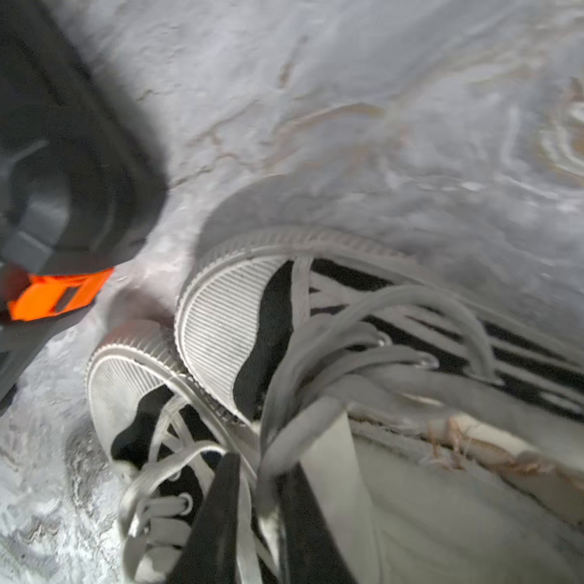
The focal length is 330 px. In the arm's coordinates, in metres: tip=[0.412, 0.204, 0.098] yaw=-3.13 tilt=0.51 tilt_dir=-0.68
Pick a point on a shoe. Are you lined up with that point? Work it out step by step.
Shoe: at (163, 436)
Where the gripper would land: (328, 364)
Gap right in the picture ≈ -0.089 m
Gap up in the picture ≈ -0.046 m
Picture right, in the arm's axes = (cos(yaw), sin(yaw)) = (cos(-3.13), sin(-3.13)) = (-1.000, -0.012)
Picture up, in the arm's axes = (-sin(yaw), cos(yaw)) = (0.012, -1.000)
Move = gap right * picture right + gap up * picture up = -0.089 * (-1.000, -0.012) + (-0.046) * (0.012, -1.000) = (0.088, 0.047) m
Goal = tip + move = (0.412, 0.204) + (0.088, 0.047) = (0.500, 0.251) m
Length of the move = sqrt(0.088^2 + 0.047^2) = 0.100 m
Lined up (within 0.02 m)? 0.100 >= 0.02, so no
